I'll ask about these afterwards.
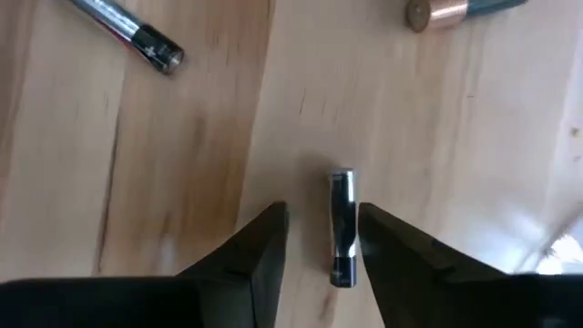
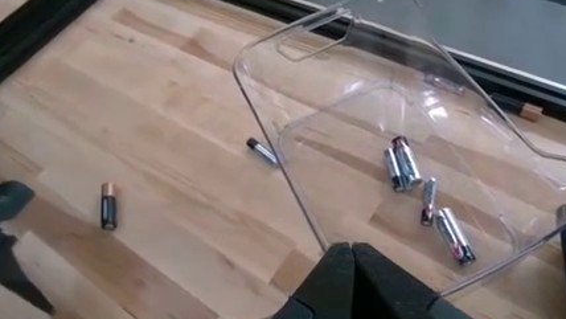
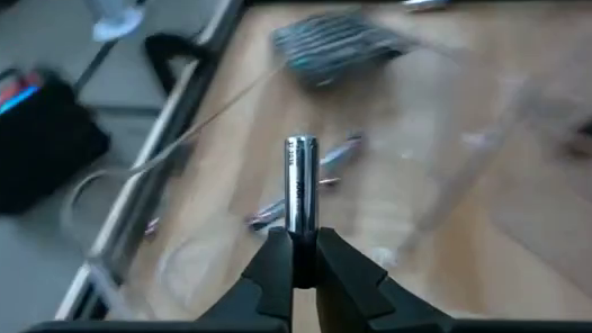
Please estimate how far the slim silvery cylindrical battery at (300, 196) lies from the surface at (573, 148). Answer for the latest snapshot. Roughly 31.3 cm.
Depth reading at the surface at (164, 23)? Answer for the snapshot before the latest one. Roughly 60.4 cm.
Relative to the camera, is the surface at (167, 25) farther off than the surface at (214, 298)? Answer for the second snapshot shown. Yes.
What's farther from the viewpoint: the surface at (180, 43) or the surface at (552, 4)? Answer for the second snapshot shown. The surface at (552, 4).
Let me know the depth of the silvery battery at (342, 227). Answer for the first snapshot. Roughly 9.4 cm.
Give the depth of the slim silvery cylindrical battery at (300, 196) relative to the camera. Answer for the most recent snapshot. Roughly 9.9 cm.
